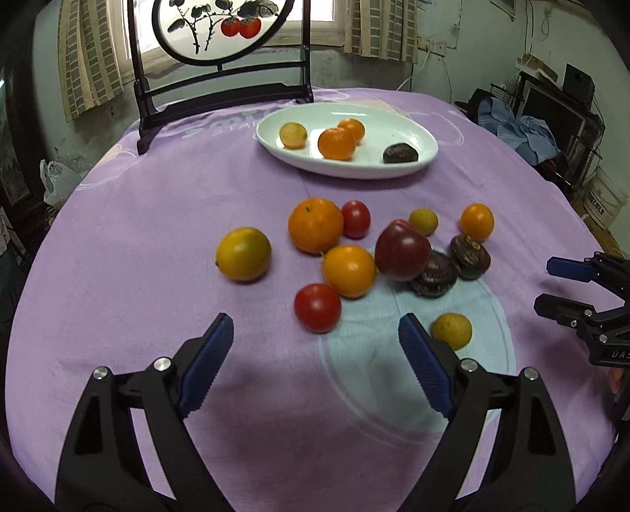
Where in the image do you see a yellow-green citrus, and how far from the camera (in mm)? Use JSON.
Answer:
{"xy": [243, 254], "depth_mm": 157}

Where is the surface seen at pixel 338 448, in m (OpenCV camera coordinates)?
(0.013, 0.109, 0.099)

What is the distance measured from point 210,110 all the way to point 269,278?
0.411 m

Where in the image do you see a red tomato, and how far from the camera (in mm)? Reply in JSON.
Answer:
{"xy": [317, 307], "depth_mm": 139}

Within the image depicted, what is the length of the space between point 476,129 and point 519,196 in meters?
0.248

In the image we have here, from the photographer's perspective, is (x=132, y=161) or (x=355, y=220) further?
(x=132, y=161)

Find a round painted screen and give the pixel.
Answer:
(221, 23)

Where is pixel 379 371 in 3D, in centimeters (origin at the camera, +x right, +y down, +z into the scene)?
(4.0, 7.5, 13.2)

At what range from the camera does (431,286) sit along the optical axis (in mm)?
155

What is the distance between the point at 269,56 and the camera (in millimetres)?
775

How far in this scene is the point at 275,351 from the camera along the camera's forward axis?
0.463ft

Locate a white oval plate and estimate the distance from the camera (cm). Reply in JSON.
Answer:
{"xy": [393, 126], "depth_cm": 35.7}

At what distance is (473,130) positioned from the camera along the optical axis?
398 mm

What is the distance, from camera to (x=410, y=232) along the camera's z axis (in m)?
0.145

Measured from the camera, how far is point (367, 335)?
14.9cm

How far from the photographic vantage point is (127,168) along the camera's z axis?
28.4 centimetres

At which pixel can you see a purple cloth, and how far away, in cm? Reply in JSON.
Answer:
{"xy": [157, 275], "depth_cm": 17.2}

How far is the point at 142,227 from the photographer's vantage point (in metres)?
0.208

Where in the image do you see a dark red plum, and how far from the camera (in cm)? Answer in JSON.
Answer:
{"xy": [401, 250], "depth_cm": 14.1}

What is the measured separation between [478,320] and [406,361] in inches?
2.88

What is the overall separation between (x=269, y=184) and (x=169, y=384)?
225 millimetres

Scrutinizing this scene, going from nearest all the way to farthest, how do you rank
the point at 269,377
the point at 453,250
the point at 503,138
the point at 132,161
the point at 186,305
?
1. the point at 269,377
2. the point at 186,305
3. the point at 453,250
4. the point at 132,161
5. the point at 503,138

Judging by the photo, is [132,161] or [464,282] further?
[132,161]
